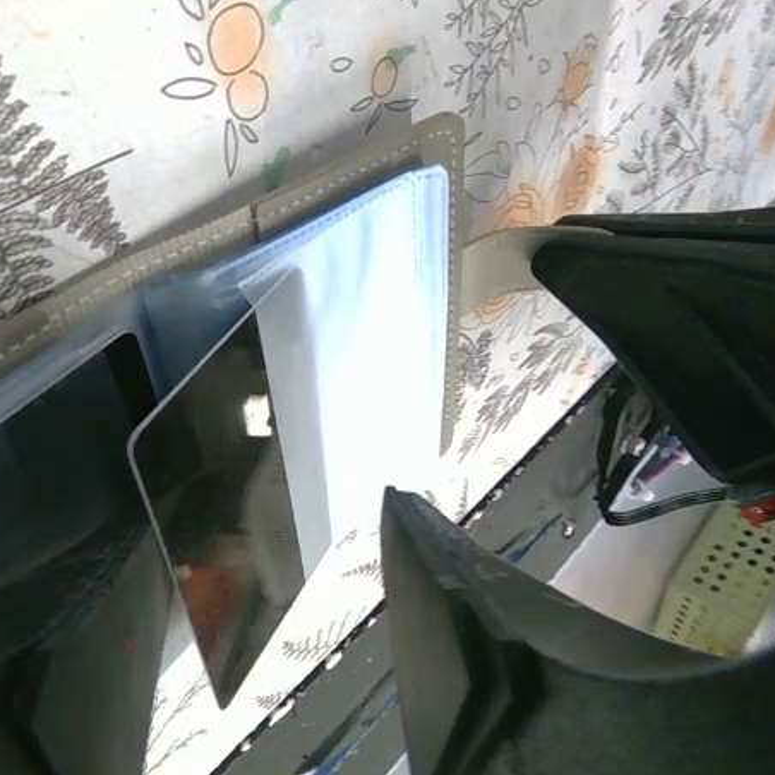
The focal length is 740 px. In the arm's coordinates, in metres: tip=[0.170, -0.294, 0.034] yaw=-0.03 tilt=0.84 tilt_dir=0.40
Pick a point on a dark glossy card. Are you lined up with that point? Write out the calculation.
Dark glossy card: pixel (222, 511)
Where the gripper would land if it went straight down: (246, 485)
Gap right in the picture: about -0.008 m
Gap up in the picture: about -0.002 m
Picture right, in the arm's axes = (cos(yaw), sin(yaw)) = (cos(-0.03), sin(-0.03)) = (1.000, -0.030)
Picture up, in the arm's axes = (-sin(yaw), cos(yaw)) = (0.030, 1.000)
Move = gap right * picture right + gap up * picture up = -0.008 * (1.000, -0.030) + (-0.002) * (0.030, 1.000) = (-0.008, -0.002) m
New position = tip + move = (0.170, -0.294) + (-0.008, -0.002) = (0.162, -0.296) m
Length of the move = sqrt((-0.008)^2 + (-0.002)^2) = 0.008 m
Lined up (within 0.02 m)? 0.008 < 0.02, so yes
